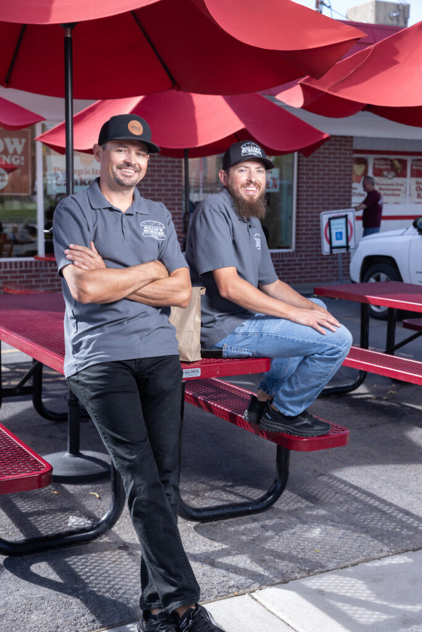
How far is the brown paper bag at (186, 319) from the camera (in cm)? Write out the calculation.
Edges: (192, 287), (187, 362)
Real size: about 36.5 cm
Apparent size = sqrt((192 - 187)^2 + (362 - 287)^2) = 75 px
Focal length: about 700 px
Depth = focal length * real size / apparent size = 700 * 36.5 / 75 = 340.7 cm
